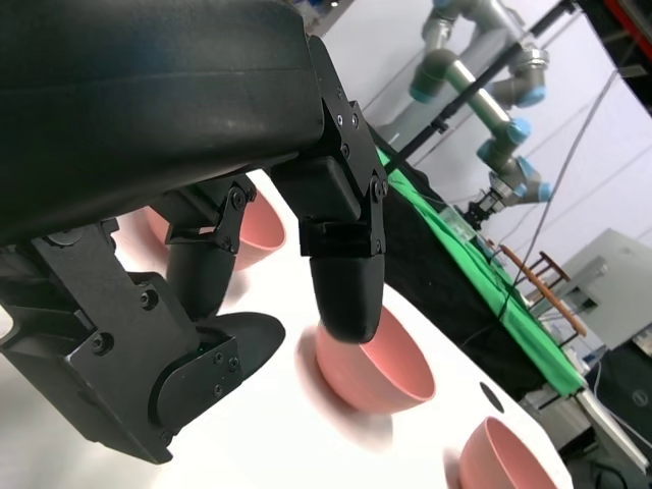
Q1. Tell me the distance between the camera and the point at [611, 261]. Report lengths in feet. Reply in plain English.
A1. In camera coordinates, the point at [611, 261] has a depth of 5.1 feet.

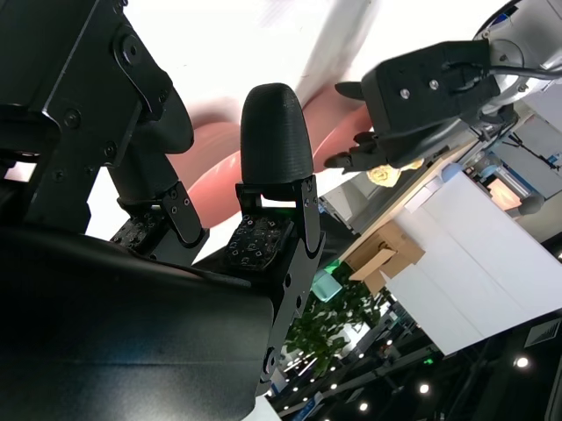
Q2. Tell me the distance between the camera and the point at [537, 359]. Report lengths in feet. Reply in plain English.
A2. In camera coordinates, the point at [537, 359] has a depth of 10.1 feet.

